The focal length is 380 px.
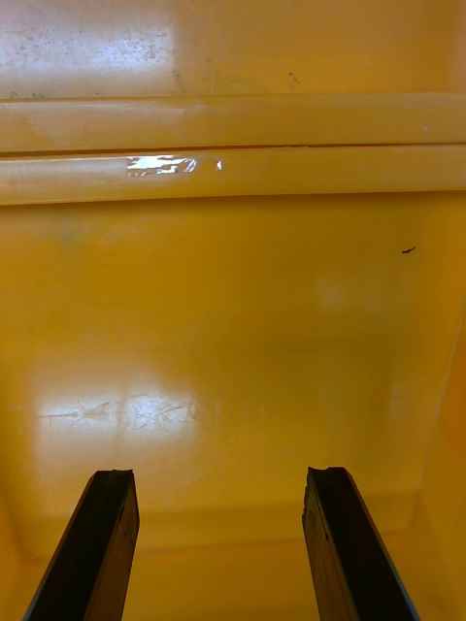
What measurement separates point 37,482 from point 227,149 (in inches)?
9.96

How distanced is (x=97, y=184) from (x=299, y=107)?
7.0cm

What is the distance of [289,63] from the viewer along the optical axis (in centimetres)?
17.1

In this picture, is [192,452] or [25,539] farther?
[25,539]

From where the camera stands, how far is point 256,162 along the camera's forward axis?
0.411 feet

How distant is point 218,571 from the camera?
279 mm

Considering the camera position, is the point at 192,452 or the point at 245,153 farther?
the point at 192,452

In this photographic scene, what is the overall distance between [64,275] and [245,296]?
0.321 ft

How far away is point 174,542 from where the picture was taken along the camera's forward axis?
0.288m

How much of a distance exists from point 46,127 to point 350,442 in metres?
0.252

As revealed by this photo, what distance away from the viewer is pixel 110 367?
22.6cm

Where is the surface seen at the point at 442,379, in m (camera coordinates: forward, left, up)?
(0.244, -0.141, -0.051)

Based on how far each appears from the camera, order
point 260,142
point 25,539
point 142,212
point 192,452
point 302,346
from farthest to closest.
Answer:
point 25,539 > point 192,452 > point 302,346 > point 142,212 > point 260,142

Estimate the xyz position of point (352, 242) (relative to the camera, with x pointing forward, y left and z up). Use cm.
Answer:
(20.5, -6.9, 3.2)

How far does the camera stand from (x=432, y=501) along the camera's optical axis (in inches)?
10.67

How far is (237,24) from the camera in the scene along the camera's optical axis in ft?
0.538

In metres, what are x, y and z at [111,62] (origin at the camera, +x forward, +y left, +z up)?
(0.167, 0.050, 0.105)

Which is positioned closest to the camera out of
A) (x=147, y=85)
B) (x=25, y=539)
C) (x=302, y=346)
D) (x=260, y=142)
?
(x=260, y=142)

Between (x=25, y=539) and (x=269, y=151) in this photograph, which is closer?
(x=269, y=151)

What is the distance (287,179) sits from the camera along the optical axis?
0.420 feet

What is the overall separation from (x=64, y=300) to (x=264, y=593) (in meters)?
0.243

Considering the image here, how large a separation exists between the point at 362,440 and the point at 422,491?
7.2 centimetres

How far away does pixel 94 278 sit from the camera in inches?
8.05
